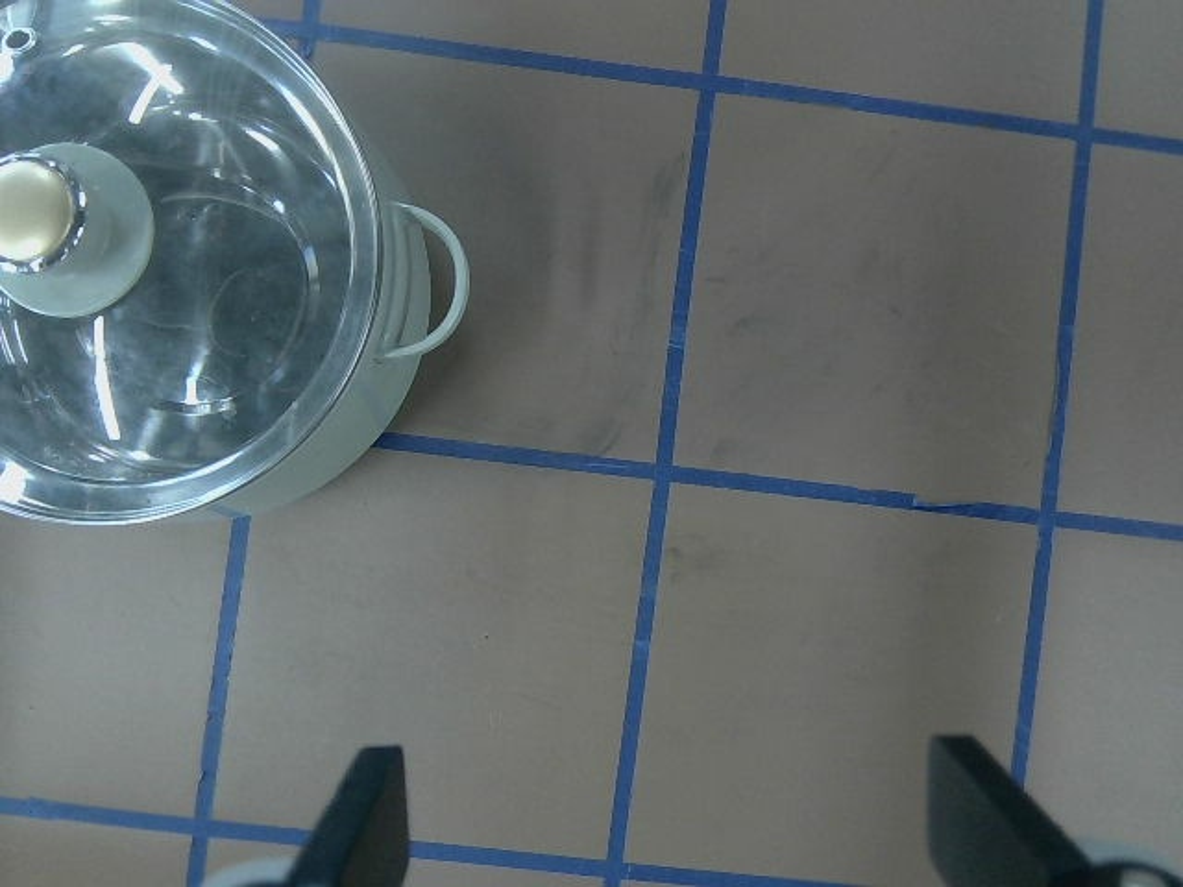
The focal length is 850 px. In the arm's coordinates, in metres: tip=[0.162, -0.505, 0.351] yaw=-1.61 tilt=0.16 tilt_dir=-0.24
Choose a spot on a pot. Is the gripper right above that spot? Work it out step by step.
Pot: at (167, 383)
Spot straight below the gripper: (600, 580)
Offset right in the picture ≈ -0.199 m
Offset up in the picture ≈ 0.103 m
Picture right, in the arm's axes = (cos(yaw), sin(yaw)) = (cos(-1.61), sin(-1.61)) = (-0.039, -0.999)
Picture up, in the arm's axes = (-sin(yaw), cos(yaw)) = (0.999, -0.039)
Move = offset right * picture right + offset up * picture up = -0.199 * (-0.039, -0.999) + 0.103 * (0.999, -0.039) = (0.111, 0.195) m
Target = tip + move = (0.162, -0.505) + (0.111, 0.195) = (0.273, -0.310) m
Length of the move = sqrt(0.111^2 + 0.195^2) = 0.224 m
Lined up (within 0.02 m)? 0.224 >= 0.02, so no
